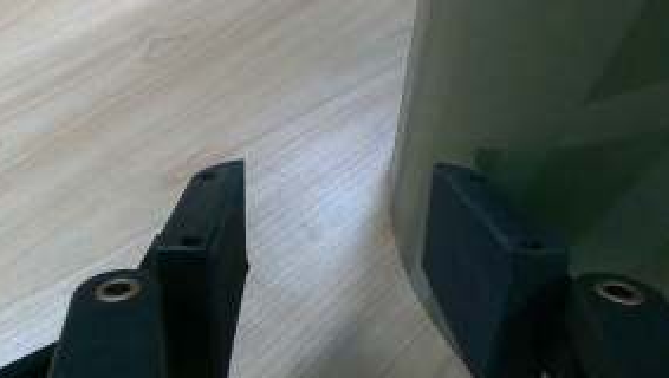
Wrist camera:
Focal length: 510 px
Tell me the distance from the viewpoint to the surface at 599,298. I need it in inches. About 2.8in.
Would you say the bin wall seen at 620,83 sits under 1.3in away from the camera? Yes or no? No.
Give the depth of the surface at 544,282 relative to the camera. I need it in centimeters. Somewhere near 7.7cm.
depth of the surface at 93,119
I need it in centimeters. 18.3cm, roughly.
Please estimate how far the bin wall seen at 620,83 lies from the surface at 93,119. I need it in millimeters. Close to 168mm.
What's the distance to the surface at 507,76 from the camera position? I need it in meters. 0.089m or so.
